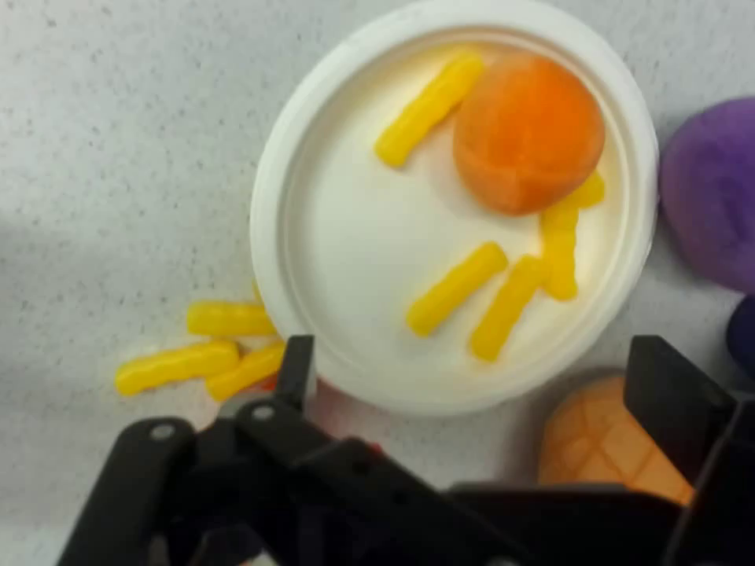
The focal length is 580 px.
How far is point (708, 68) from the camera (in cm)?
24.8
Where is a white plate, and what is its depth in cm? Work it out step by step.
Pixel: (364, 229)
Endpoints: (252, 207), (655, 207)
Size in the image = 655 - 252 = 403 px
Actual size: about 17.2 cm
Distance = focal length * actual size / size in the image = 580 * 17.2 / 403 = 24.8 cm
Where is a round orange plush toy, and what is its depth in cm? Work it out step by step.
Pixel: (528, 130)
Endpoints: (477, 82), (574, 189)
Size in the image = sqrt((574 - 477)^2 + (189 - 82)^2) = 144 px
Actual size: about 5.1 cm
Distance = focal length * actual size / size in the image = 580 * 5.1 / 144 = 20.5 cm
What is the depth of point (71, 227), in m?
0.230
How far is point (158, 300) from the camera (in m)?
0.247
